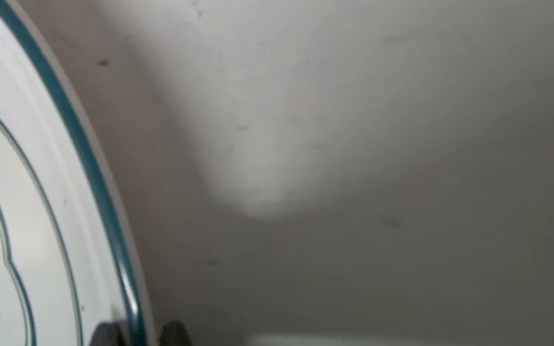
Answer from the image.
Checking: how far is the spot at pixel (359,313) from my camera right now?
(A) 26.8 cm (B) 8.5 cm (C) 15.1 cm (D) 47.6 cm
B
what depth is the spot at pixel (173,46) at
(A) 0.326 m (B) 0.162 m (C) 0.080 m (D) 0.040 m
C
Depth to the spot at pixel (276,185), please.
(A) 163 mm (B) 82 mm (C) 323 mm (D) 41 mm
B
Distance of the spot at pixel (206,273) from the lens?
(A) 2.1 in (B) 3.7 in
B
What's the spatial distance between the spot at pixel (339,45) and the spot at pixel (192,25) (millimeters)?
25 mm
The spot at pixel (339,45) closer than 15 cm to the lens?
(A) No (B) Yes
B
